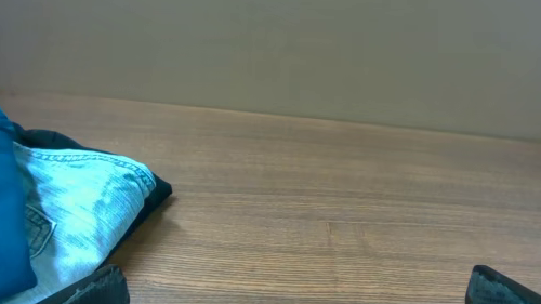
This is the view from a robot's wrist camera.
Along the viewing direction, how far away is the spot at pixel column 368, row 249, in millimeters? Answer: Around 346 millimeters
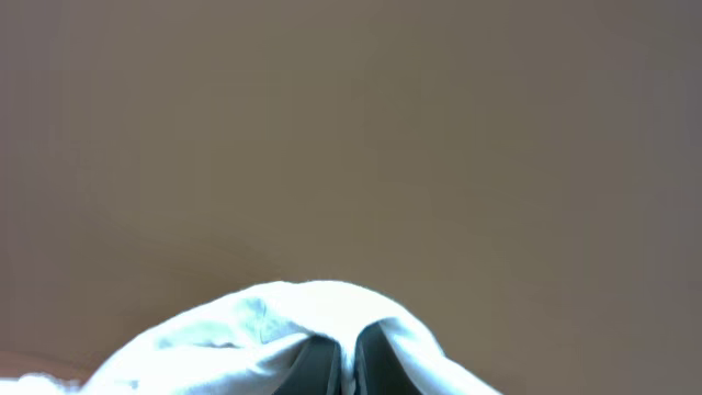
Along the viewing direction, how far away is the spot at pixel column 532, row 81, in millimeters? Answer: Around 304 millimeters
